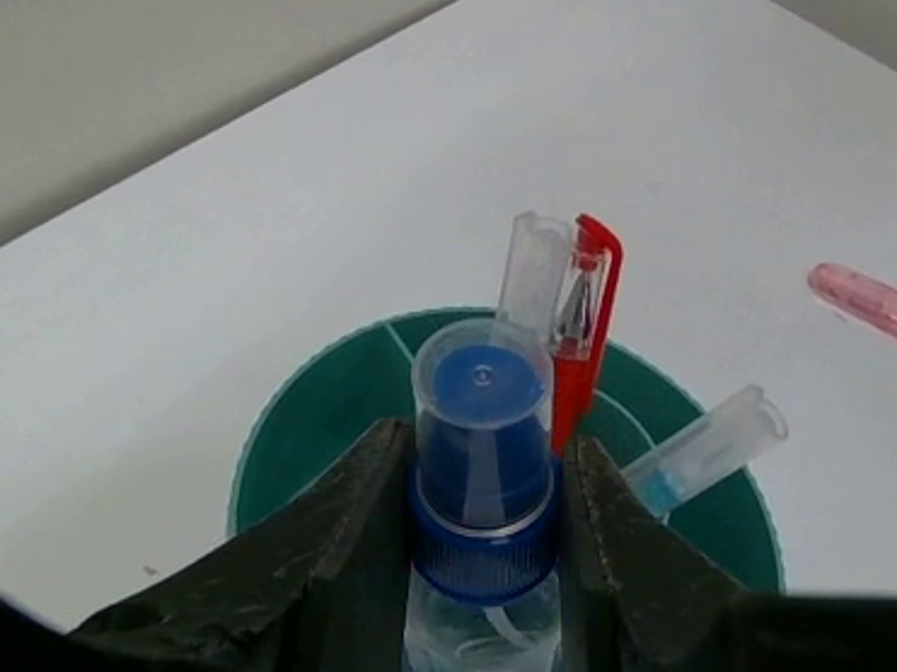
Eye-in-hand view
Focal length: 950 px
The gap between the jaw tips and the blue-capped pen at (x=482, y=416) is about 3.5 cm.
